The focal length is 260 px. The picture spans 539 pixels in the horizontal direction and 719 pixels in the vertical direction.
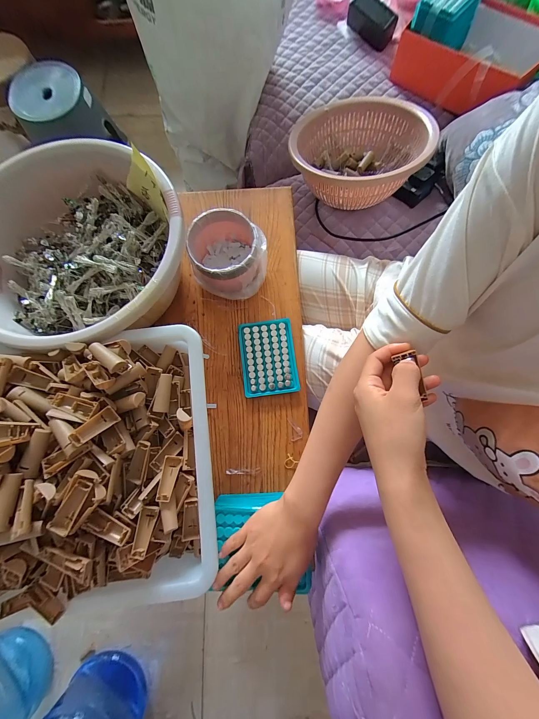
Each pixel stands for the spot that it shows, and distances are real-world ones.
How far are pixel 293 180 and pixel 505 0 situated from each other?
61.2 cm

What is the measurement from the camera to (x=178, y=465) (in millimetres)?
320

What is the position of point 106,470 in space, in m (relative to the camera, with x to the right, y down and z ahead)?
(-0.180, 0.122, 0.282)

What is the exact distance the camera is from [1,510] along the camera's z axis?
239mm

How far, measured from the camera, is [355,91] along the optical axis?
0.649 meters

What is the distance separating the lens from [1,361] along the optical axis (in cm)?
30.1

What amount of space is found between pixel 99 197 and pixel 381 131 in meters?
0.616

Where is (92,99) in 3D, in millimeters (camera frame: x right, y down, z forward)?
(-630, -927, 913)

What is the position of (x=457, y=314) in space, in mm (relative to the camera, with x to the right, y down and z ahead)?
(169, -40, 230)

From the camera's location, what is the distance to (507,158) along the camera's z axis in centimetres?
17.0

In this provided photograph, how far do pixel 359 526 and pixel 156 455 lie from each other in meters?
0.264

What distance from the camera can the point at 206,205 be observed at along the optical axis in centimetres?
53.8

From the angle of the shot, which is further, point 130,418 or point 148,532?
point 130,418

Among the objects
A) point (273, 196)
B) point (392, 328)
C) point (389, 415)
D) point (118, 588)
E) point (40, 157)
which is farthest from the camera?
point (273, 196)

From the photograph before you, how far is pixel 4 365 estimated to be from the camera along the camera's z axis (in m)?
0.302

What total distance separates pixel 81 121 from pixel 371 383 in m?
1.416

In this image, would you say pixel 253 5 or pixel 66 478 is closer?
pixel 66 478

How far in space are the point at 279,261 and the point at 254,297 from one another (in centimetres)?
9.0

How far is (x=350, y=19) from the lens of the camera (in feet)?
2.117

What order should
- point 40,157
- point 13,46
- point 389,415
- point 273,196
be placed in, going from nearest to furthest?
point 389,415, point 40,157, point 273,196, point 13,46

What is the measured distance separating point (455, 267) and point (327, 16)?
965 mm

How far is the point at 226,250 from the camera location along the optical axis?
0.491 m

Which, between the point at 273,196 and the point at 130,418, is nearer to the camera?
the point at 130,418
